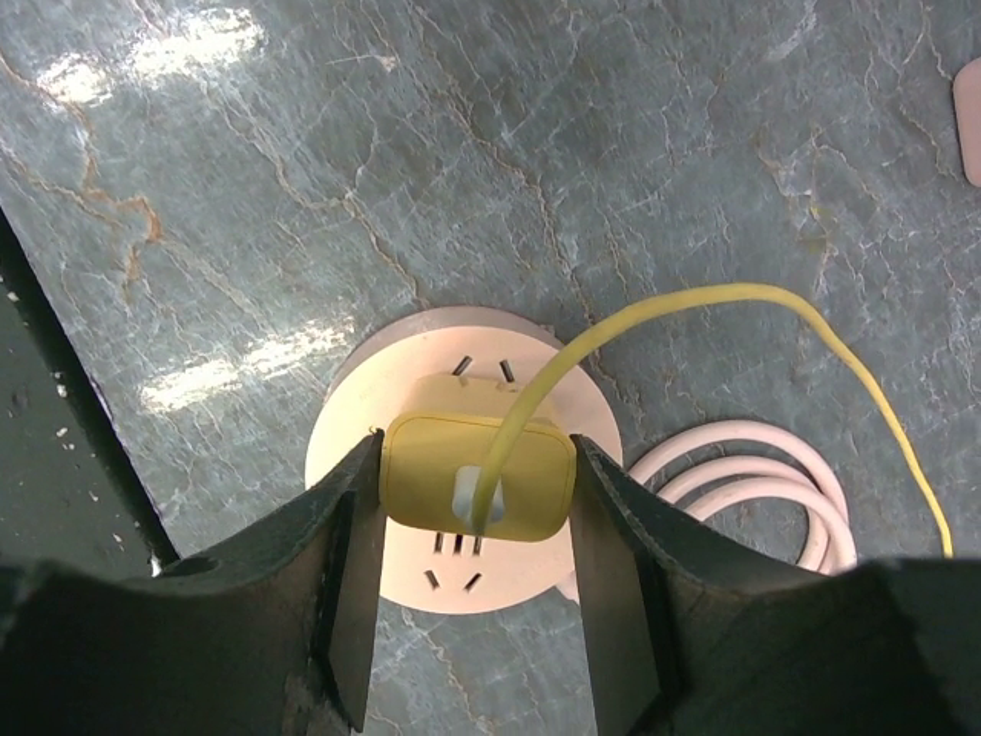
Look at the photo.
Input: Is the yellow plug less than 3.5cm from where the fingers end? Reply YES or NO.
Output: YES.
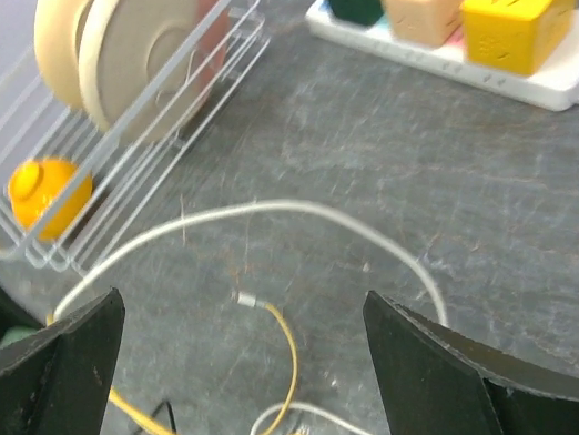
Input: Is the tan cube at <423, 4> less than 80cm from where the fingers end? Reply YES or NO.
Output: YES.
